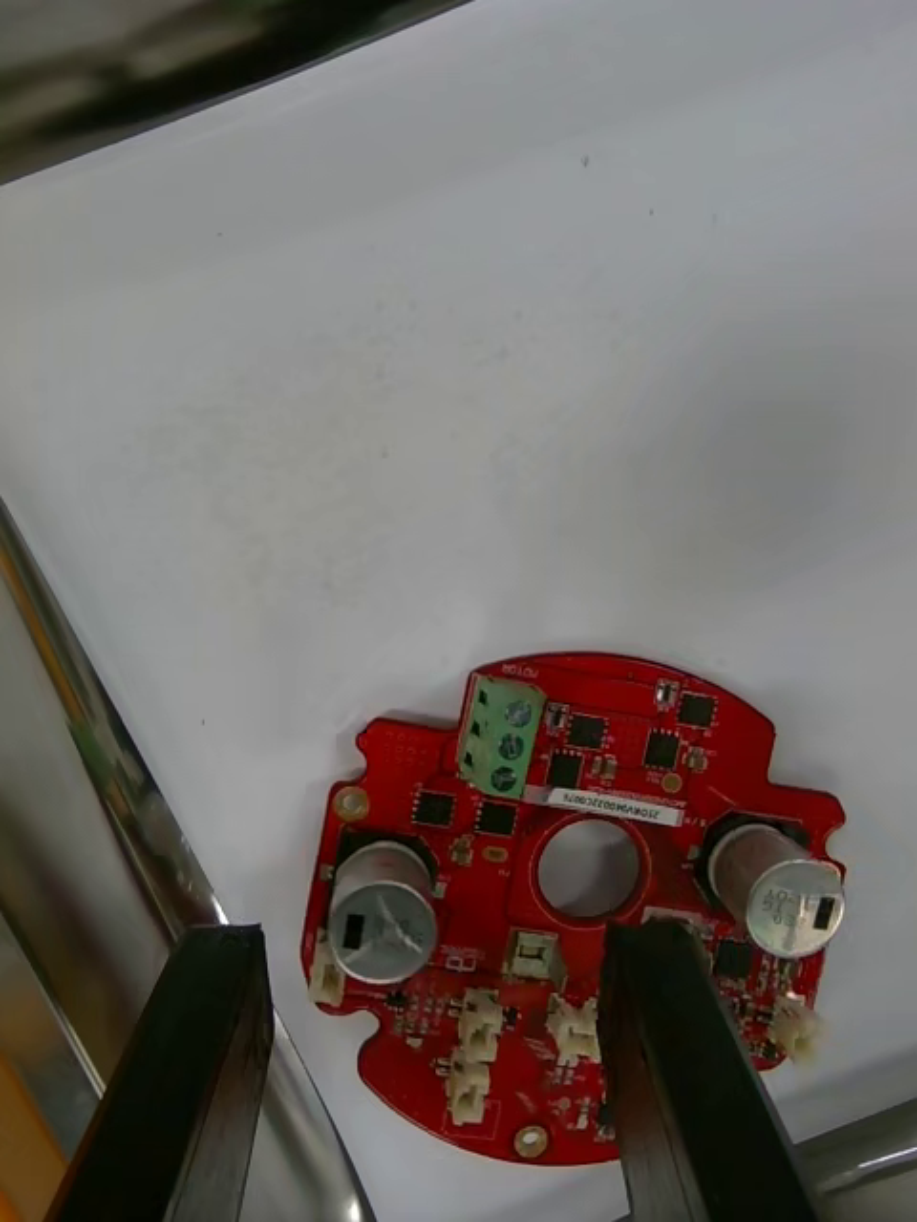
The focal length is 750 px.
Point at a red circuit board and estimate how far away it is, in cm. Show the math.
Location: (572, 925)
Edges: (527, 1164), (622, 655)
Size in pixels = sqrt((622 - 527)**2 + (1164 - 655)**2) = 518 px
Real size ~ 9.2 cm
Distance from the camera = focal length * real size / size in pixels = 750 * 9.2 / 518 = 13.3 cm
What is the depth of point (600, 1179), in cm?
15.1
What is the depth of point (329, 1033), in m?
0.14
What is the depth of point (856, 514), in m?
0.12
